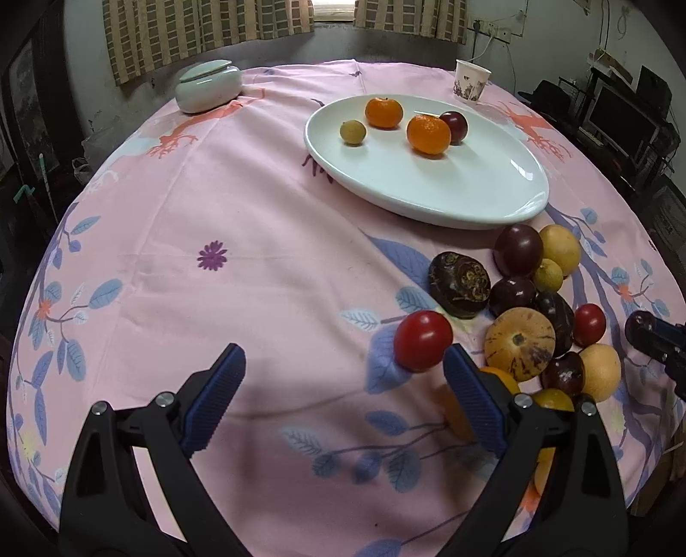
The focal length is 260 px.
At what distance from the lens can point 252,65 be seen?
2.604 ft

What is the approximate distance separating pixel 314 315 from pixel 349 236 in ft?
0.205

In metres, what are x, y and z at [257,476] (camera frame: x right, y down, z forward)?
(-0.043, 0.100, 0.100)

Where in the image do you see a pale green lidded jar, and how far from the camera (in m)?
[209,86], 0.330 m

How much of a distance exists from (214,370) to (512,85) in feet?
5.137

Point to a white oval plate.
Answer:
[472,189]

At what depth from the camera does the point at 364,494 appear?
0.096 meters

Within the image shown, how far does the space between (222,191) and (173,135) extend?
0.784 ft

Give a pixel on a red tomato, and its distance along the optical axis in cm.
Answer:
(423, 341), 12.1 cm

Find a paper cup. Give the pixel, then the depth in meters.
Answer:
(471, 82), 0.344 meters

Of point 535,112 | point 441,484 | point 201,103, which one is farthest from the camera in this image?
point 535,112

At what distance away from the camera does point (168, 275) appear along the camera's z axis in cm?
16.7

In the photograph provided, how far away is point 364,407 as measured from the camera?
123mm

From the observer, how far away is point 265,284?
0.164 m

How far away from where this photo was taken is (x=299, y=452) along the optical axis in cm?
10.9

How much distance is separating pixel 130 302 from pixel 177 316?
52 mm

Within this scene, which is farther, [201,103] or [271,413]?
[201,103]

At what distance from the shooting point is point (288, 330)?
147 millimetres

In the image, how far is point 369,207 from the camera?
0.658ft

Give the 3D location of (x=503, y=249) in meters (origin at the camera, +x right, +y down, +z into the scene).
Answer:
(0.110, -0.020, 0.157)

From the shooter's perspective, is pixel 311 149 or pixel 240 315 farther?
pixel 311 149
